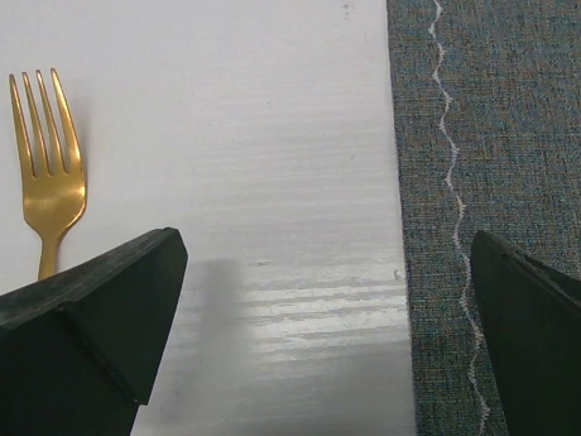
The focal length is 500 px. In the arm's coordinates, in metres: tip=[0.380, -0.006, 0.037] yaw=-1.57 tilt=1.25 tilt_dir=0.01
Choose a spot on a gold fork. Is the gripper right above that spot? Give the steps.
Gold fork: at (54, 197)
Where the gripper would land: (331, 264)
Error right in the image ≈ -0.110 m
Error up in the image ≈ 0.024 m
Image right, in the arm's axes = (cos(yaw), sin(yaw)) = (cos(-1.57), sin(-1.57)) = (0.001, -1.000)
Image up, in the arm's axes = (-sin(yaw), cos(yaw)) = (1.000, 0.001)
Move = error right × image right + error up × image up = -0.110 × (0.001, -1.000) + 0.024 × (1.000, 0.001) = (0.024, 0.110) m
Goal = tip + move = (0.380, -0.006) + (0.024, 0.110) = (0.404, 0.104) m
Length of the move = √(0.024² + 0.110²) = 0.113 m
Lined up (within 0.02 m)? 0.113 ≥ 0.02, so no
